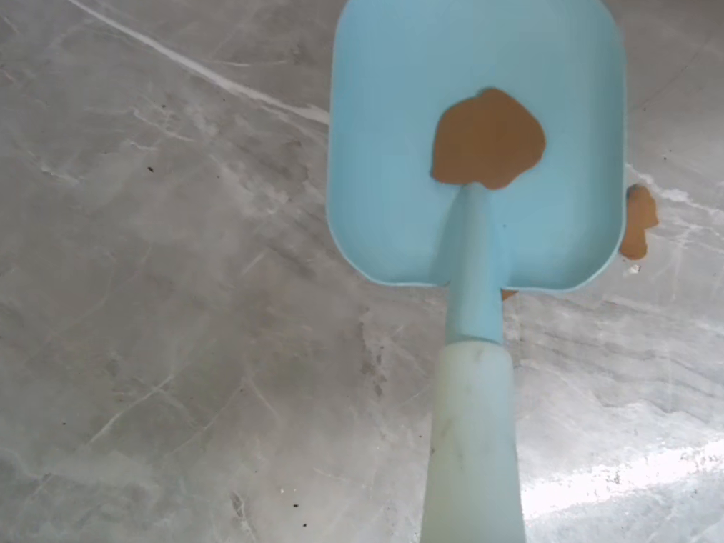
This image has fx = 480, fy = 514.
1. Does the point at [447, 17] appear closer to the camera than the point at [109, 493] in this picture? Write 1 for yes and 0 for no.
1
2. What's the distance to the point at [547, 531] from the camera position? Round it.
7 inches
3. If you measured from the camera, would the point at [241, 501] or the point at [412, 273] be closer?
The point at [412, 273]
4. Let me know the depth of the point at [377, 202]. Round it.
5 inches
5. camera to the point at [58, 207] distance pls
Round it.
10 inches
